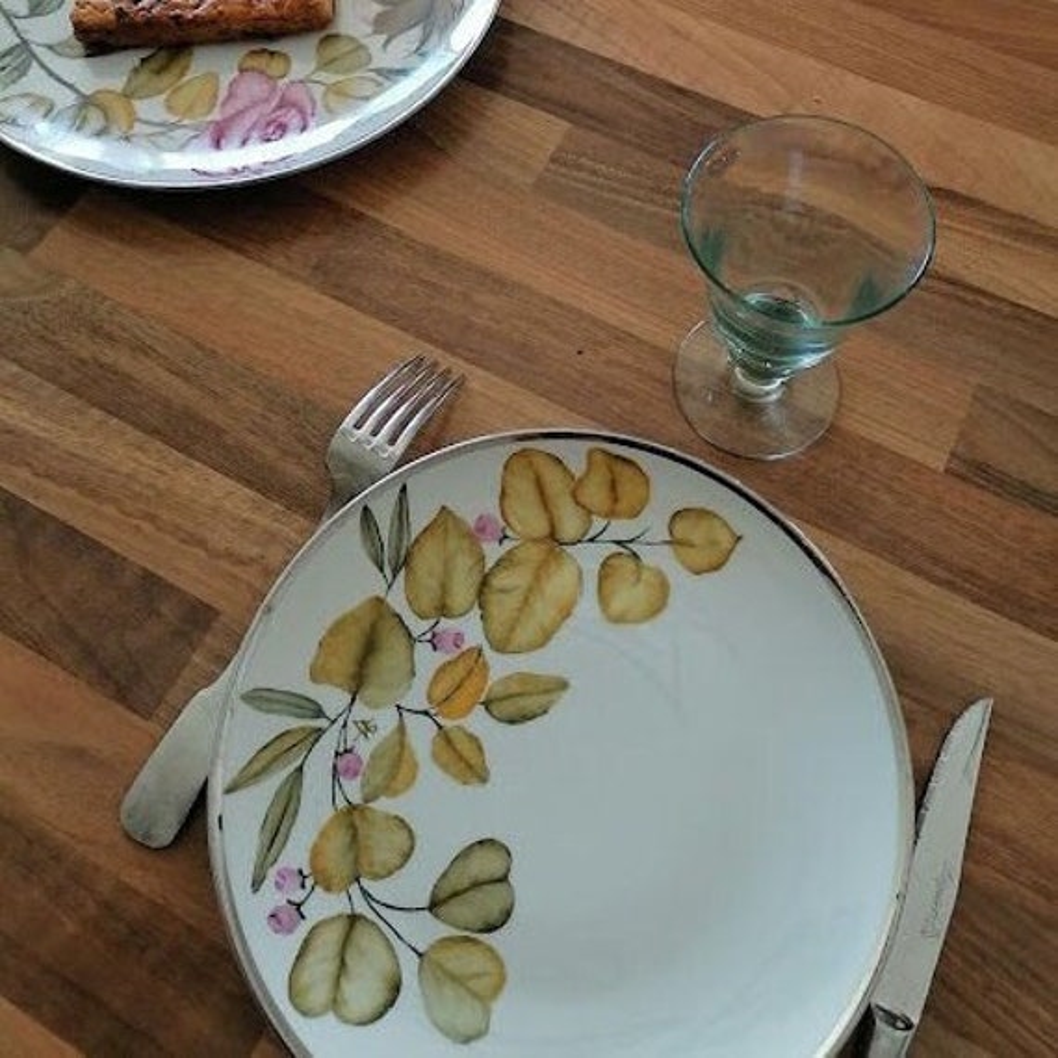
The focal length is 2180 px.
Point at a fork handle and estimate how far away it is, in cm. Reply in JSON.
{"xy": [175, 769], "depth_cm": 73.8}
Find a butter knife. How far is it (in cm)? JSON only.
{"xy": [930, 888], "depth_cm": 71.4}
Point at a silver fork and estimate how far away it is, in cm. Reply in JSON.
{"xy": [348, 476], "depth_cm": 78.3}
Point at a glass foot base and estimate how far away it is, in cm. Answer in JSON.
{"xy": [745, 412], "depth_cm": 81.1}
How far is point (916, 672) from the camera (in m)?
0.76
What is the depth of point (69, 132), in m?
0.85
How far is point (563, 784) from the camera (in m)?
0.74
